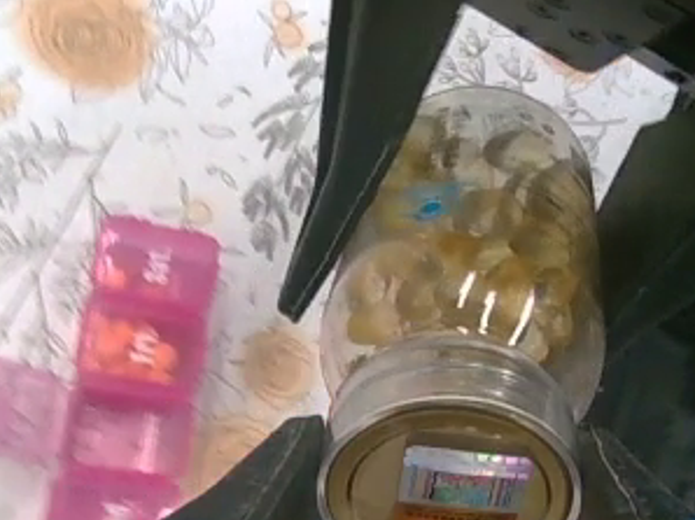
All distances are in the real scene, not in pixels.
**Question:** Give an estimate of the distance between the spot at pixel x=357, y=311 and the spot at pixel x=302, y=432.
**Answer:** 1.1in

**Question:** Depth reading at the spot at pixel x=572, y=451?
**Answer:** 5.0in

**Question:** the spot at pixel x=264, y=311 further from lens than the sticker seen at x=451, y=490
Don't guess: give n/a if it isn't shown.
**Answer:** Yes

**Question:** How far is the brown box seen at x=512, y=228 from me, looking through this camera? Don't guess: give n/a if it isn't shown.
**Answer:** n/a

